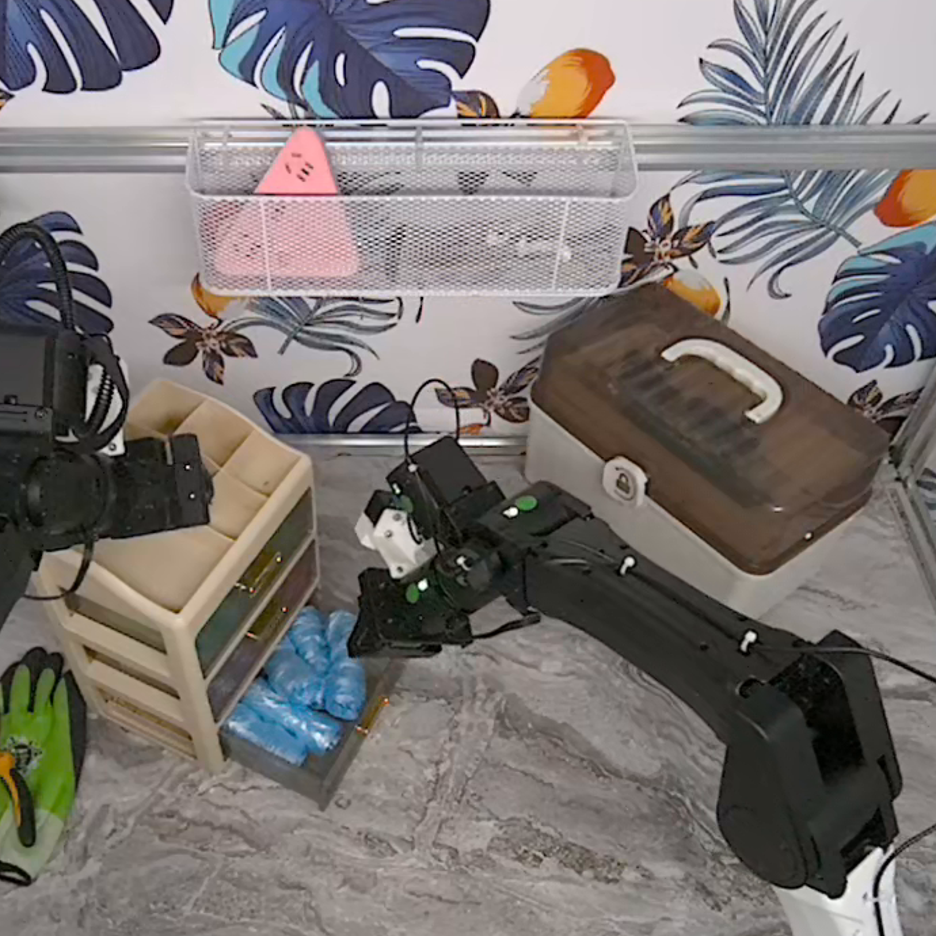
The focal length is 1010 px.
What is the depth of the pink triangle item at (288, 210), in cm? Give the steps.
Actual size ≈ 11.9 cm
Edges: (288, 141), (288, 278)
Size in pixels = 278 - 141 = 137 px
Distance from the camera = focal length × actual size / size in pixels = 1010 × 11.9 / 137 = 87.7 cm
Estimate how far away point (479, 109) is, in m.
0.95
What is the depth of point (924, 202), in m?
1.02
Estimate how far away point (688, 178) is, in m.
1.01
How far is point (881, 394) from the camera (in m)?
1.24
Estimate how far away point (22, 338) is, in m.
0.59
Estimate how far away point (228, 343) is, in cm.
118.9
